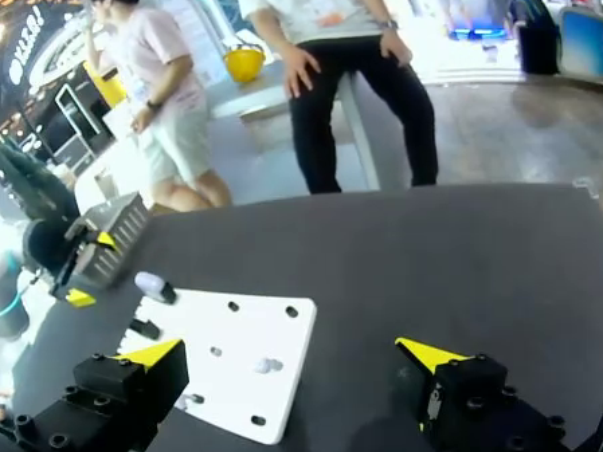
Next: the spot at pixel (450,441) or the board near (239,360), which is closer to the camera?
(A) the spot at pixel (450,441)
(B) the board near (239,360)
(A) the spot at pixel (450,441)
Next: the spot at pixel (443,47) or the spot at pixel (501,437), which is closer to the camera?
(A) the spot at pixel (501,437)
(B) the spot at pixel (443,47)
(A) the spot at pixel (501,437)
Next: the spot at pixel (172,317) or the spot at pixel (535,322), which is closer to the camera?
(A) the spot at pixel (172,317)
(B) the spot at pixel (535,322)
(B) the spot at pixel (535,322)
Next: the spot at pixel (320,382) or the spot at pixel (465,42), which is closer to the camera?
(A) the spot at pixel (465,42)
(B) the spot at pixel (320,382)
(B) the spot at pixel (320,382)
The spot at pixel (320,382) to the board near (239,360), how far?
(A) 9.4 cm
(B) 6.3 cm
(A) 9.4 cm
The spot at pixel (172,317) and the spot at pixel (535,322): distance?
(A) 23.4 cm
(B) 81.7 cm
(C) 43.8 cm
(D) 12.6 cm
(C) 43.8 cm
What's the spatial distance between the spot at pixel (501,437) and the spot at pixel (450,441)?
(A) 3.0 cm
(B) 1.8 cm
(B) 1.8 cm
